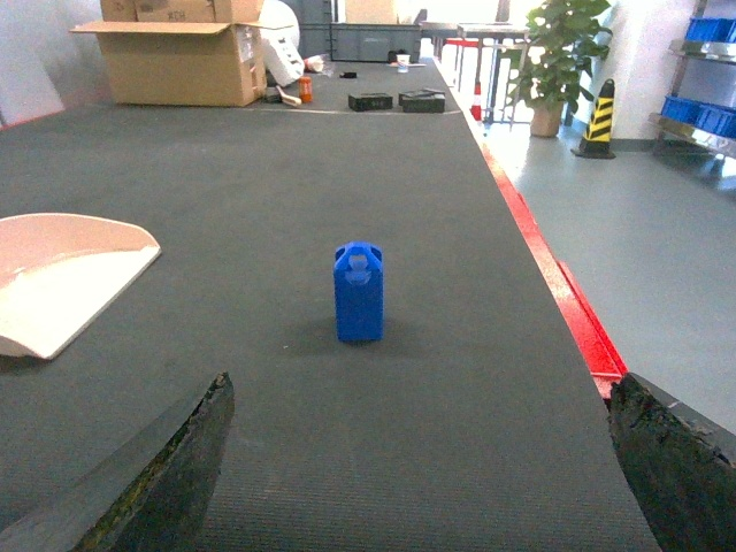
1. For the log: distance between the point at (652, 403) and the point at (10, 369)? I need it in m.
~0.506 m
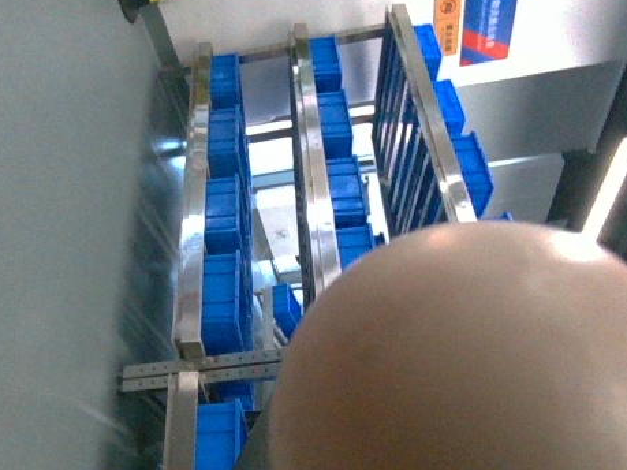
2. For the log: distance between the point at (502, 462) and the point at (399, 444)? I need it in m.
~0.011 m
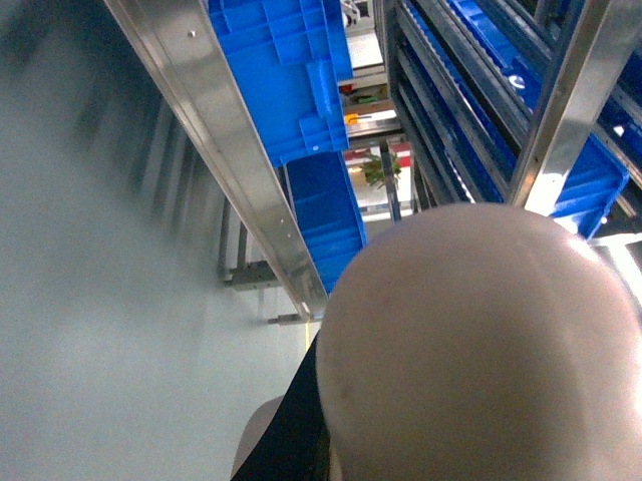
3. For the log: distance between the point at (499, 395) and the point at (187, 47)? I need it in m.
~0.512 m
